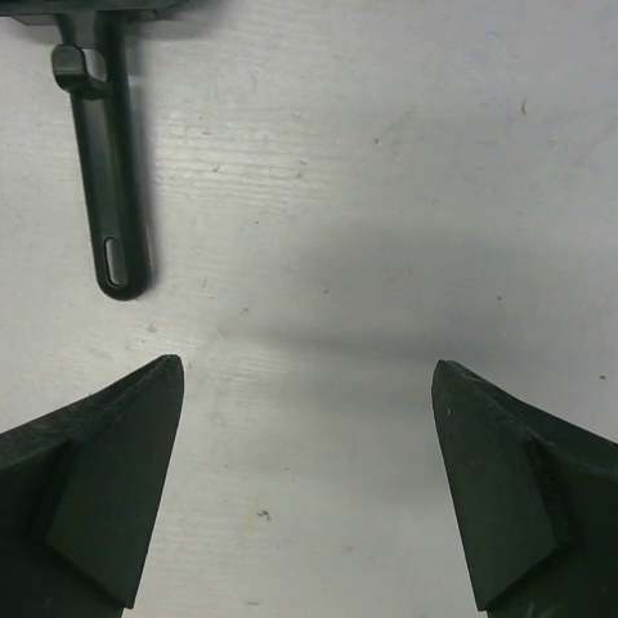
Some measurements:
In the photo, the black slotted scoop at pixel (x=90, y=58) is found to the left of the gripper.
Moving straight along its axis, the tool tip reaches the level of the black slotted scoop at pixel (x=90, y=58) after 11.6cm.
